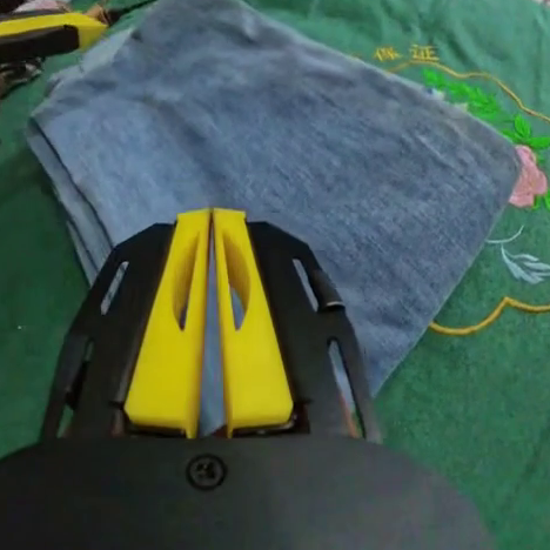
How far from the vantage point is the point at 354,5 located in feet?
1.281

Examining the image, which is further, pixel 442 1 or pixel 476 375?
pixel 442 1

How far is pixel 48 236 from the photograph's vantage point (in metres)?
0.331

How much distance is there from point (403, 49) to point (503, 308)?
336mm

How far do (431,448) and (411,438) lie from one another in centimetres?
1.7

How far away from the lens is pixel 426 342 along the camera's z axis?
9.49 inches

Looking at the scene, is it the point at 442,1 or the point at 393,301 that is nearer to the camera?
the point at 393,301

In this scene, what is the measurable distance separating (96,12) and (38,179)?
0.497m

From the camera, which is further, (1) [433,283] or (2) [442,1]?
(2) [442,1]

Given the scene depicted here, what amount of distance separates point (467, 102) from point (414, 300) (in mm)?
248

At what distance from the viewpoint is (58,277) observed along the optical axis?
0.307m

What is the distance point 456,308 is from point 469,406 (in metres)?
0.075

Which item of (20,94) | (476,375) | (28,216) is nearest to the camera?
(476,375)

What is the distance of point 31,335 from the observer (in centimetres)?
28.5

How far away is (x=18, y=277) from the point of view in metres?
0.315

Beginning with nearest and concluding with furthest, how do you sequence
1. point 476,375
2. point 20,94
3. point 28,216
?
point 476,375 < point 28,216 < point 20,94

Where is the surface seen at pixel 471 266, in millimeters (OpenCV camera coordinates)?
(164, -2, 253)

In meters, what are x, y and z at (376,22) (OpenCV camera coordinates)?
(0.162, -0.347, 0.375)

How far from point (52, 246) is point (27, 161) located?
195 mm

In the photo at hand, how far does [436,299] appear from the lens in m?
0.242

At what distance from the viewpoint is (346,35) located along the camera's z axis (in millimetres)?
383

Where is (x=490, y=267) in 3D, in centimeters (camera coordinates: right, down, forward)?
(18.2, 0.0, 25.0)

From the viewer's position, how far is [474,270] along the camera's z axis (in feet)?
0.826
